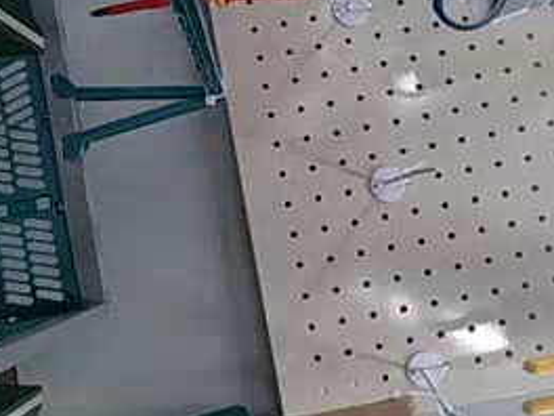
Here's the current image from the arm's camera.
**Question:** Would you say the spot at x=168, y=337 or the spot at x=108, y=99 is farther from the camera?
**Answer:** The spot at x=168, y=337

**Question:** i need the depth for the spot at x=257, y=66
I need it in cm. Spell it out.
**Answer:** Forty-four centimetres

**Question:** Checking: how far is the spot at x=502, y=80 from my camera right now in cm? Spell it out.
**Answer:** Forty-four centimetres

**Question:** Estimate, in the real 3D scene, the distance from the spot at x=502, y=80 to the spot at x=168, y=337. I need it in cm. Spell it out.
**Answer:** Forty-one centimetres

**Question:** Depth reading at the spot at x=246, y=112 in cm? Spell it out.
**Answer:** Forty-four centimetres

**Question:** Tell me how far into the scene the spot at x=527, y=154 sits, measured from the camera. I need it in cm. Spell it out.
**Answer:** Forty-four centimetres

